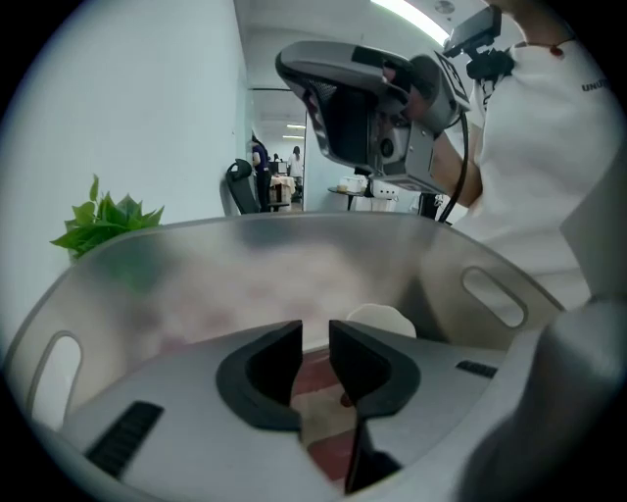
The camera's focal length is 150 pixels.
camera depth of the point at (242, 200) (centimeters): 106.8
distance from camera to the point at (400, 124) (centimeters): 9.4
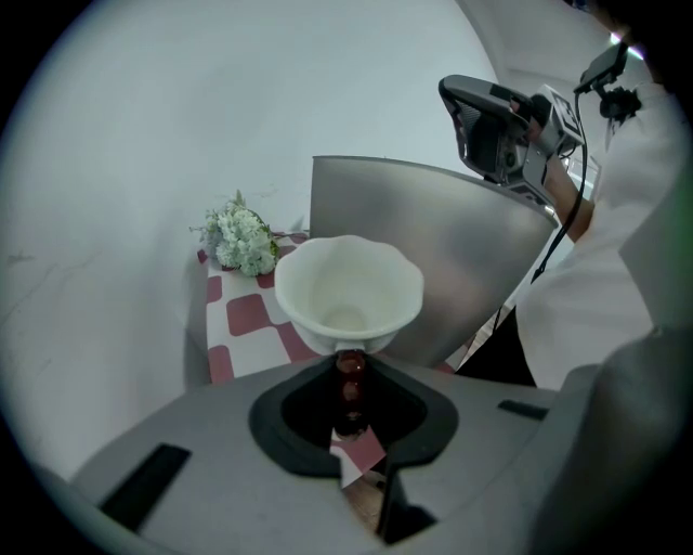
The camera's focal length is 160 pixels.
camera depth of the point at (383, 288) (centimeters): 13.0
distance from camera to the point at (416, 211) (centimeters): 13.7
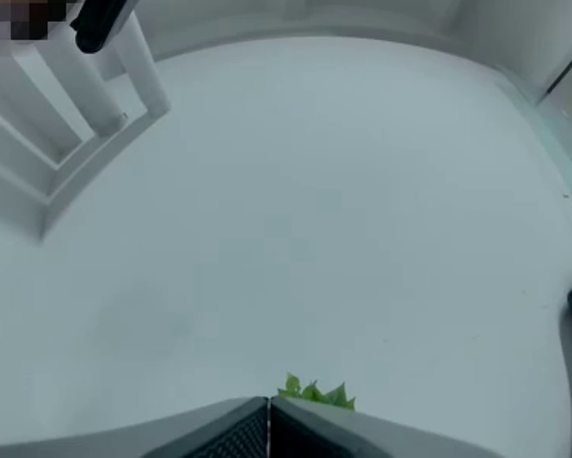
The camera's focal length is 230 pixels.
camera depth of the point at (85, 298) (centimeters): 47.6
distance from camera to the point at (76, 335) (centimeters): 42.7
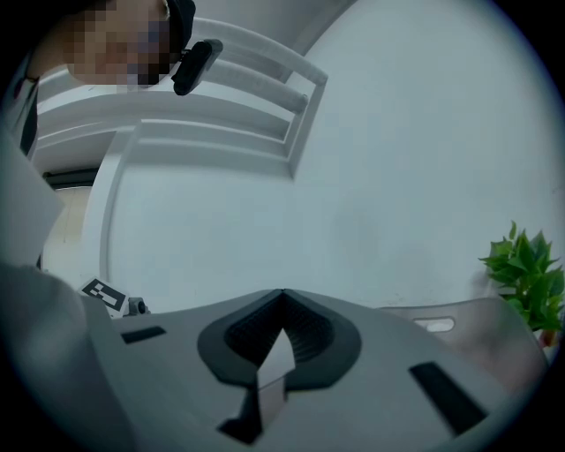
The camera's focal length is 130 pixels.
camera depth of the point at (181, 113) (centimeters): 54.7
distance from camera to the point at (392, 152) (centimeters): 33.4
